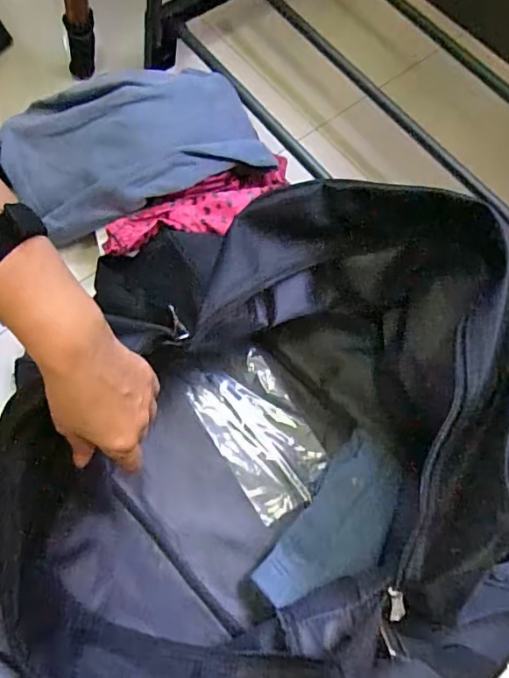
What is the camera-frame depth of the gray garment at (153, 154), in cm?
62.9
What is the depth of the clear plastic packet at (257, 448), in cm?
58.3
